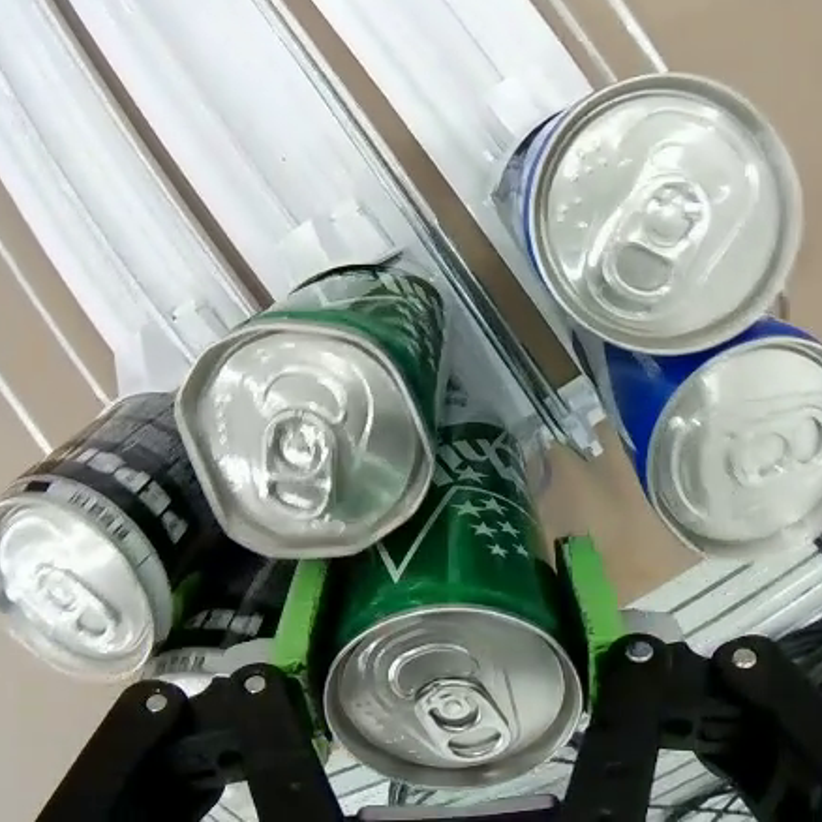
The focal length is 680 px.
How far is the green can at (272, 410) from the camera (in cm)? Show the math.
Physical size ≈ 5.3 cm
Edge pixels: (177, 410), (438, 410)
Size in pixels = 438 − 177 = 261 px
Depth = focal length × physical size ÷ size in pixels = 680 × 5.3 ÷ 261 = 13.8 cm
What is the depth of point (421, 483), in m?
0.130
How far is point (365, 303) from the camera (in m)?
0.150
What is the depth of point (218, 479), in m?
0.133
